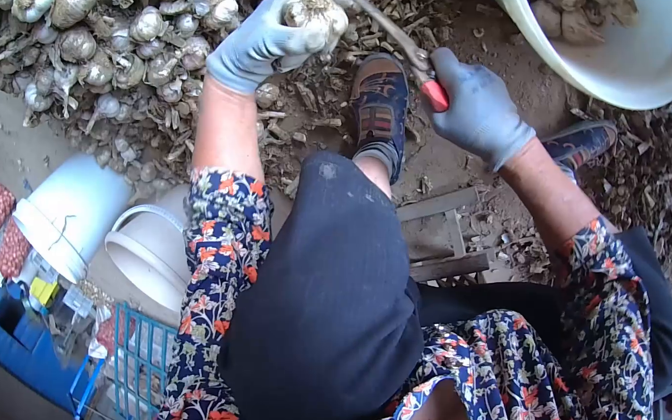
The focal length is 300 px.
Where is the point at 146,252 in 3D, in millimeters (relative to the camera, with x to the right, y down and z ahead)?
(-427, 100, 583)

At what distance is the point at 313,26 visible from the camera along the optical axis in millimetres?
219

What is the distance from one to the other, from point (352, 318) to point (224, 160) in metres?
0.202

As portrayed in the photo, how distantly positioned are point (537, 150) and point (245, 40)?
293 mm

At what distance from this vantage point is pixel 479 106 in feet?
0.792

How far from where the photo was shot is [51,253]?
20.46 inches

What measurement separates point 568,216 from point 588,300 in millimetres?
90

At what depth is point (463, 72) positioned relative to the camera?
23.6cm

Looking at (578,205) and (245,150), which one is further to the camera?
(245,150)

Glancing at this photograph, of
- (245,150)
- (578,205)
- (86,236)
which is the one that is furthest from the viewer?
(86,236)

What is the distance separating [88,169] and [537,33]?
97.3 centimetres

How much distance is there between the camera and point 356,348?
0.495ft

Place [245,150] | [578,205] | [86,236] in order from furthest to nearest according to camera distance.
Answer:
[86,236], [245,150], [578,205]

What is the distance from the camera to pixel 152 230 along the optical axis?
62.6 cm

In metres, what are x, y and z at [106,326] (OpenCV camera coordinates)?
(-2.595, 1.368, 2.530)

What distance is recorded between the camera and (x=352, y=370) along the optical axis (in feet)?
0.472

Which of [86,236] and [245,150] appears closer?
[245,150]

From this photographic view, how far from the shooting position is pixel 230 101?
0.275 m

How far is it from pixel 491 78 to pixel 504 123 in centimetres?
4.4

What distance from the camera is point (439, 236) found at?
2.196 feet

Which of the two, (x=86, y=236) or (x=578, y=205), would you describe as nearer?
(x=578, y=205)

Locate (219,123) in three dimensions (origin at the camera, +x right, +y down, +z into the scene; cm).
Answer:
(-11.4, -8.5, 27.4)

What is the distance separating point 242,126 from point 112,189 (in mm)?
673
